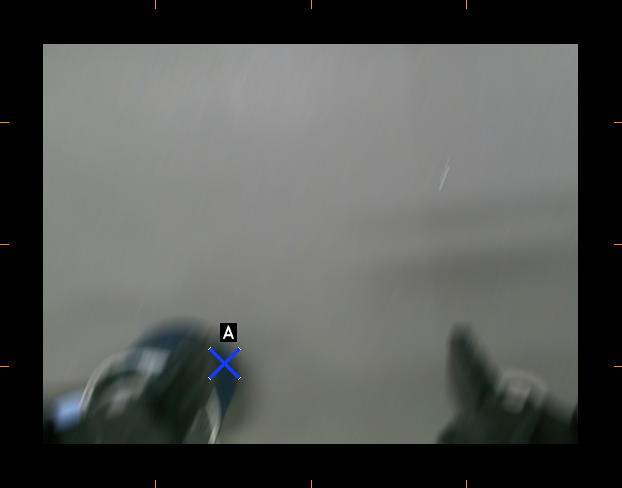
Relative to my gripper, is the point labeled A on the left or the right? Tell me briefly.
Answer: For the point labeled A, it's left.
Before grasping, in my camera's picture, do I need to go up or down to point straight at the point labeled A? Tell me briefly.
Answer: Move down in the image.
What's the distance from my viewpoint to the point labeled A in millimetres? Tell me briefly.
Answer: Estimated at 549 mm.
